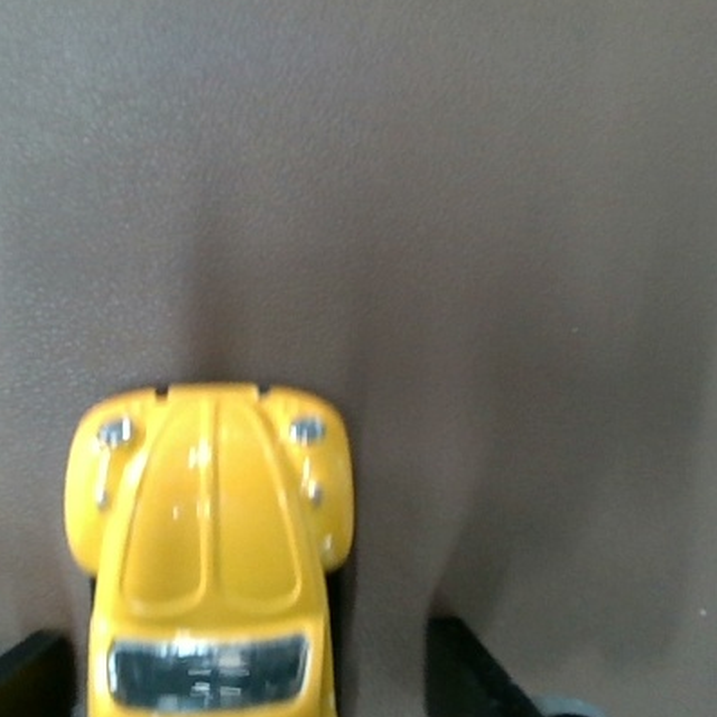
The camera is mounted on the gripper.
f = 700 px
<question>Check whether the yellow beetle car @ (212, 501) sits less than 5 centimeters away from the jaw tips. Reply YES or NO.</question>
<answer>NO</answer>
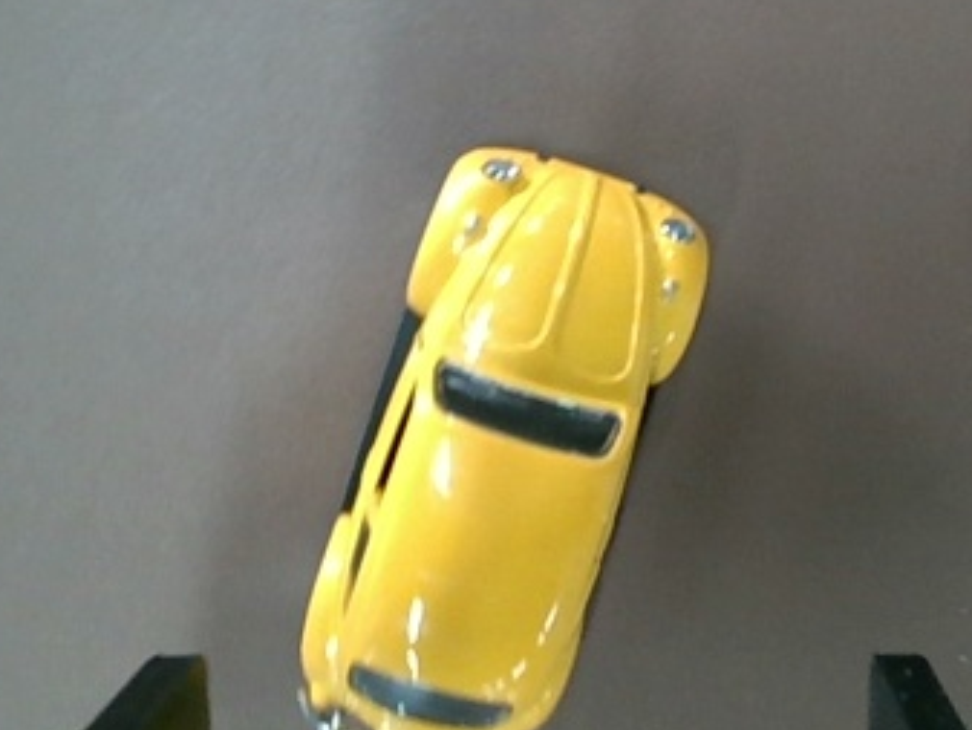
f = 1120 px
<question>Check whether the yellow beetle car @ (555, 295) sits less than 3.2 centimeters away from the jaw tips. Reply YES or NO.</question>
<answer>NO</answer>
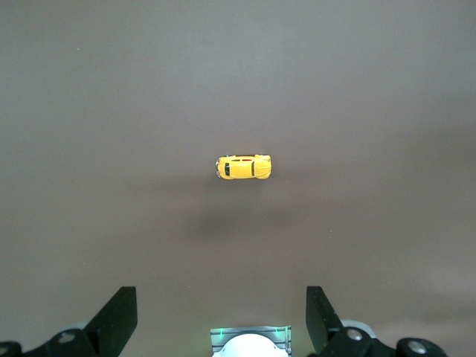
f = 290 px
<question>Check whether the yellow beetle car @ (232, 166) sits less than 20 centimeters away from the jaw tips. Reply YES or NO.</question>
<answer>NO</answer>
